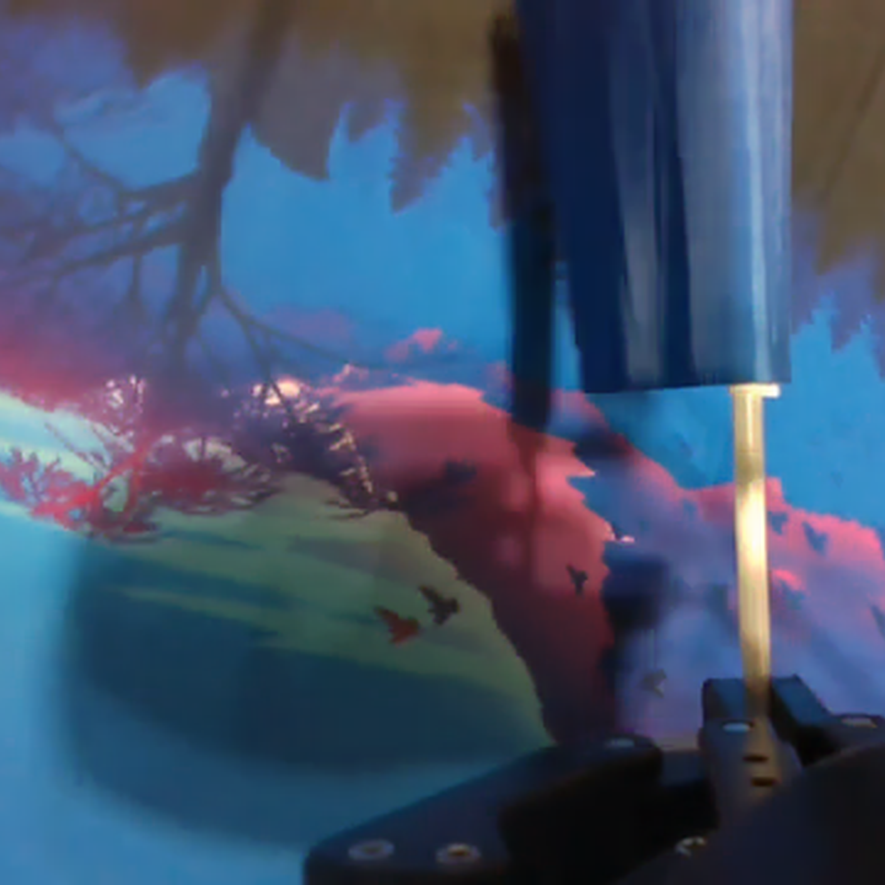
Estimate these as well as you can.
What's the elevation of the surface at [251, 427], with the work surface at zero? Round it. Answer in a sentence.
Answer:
Its height is 0 cm.
